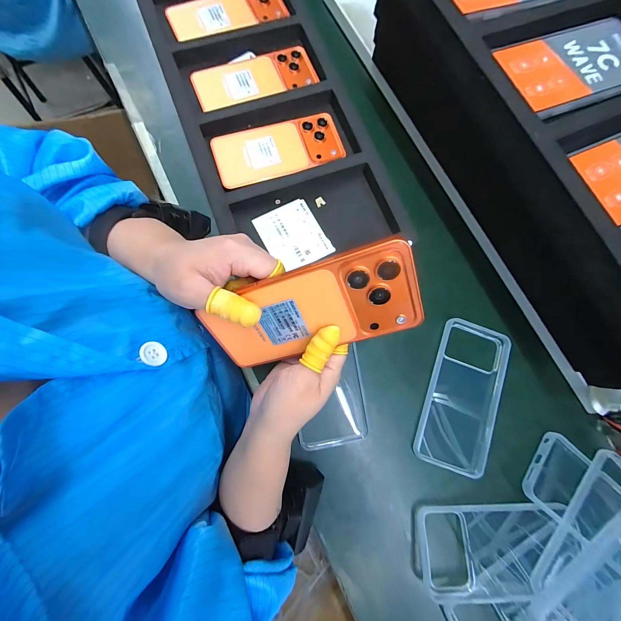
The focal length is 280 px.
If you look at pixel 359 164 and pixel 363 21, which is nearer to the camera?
pixel 359 164

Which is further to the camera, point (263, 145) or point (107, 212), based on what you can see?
point (263, 145)

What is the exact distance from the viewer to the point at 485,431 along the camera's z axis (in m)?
0.322

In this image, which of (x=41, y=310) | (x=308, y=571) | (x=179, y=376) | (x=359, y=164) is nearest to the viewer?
(x=41, y=310)

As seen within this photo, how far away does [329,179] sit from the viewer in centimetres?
35.0

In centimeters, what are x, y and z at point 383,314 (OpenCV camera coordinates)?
(5.4, 0.3, 20.7)

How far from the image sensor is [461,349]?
34.0 cm

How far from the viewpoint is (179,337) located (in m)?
0.240

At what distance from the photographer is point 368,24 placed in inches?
15.86

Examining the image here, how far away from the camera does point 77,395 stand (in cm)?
17.0

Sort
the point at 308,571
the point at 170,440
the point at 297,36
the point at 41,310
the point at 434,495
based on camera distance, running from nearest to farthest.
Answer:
the point at 41,310
the point at 170,440
the point at 434,495
the point at 297,36
the point at 308,571

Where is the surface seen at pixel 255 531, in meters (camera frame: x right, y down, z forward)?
(-0.045, 0.180, 0.228)

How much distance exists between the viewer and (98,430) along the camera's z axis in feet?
0.567

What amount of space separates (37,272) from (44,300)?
0.019 metres

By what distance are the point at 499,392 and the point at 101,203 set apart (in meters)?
0.455

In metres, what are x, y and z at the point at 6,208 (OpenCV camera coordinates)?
(-0.170, -0.057, 0.154)

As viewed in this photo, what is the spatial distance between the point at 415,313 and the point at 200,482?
0.204 meters

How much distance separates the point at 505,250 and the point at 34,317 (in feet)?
1.416

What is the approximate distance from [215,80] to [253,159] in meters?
0.133

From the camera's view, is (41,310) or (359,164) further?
(359,164)

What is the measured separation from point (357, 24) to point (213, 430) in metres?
0.569

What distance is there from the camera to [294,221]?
1.146ft

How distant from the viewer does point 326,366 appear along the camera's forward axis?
22.7 centimetres
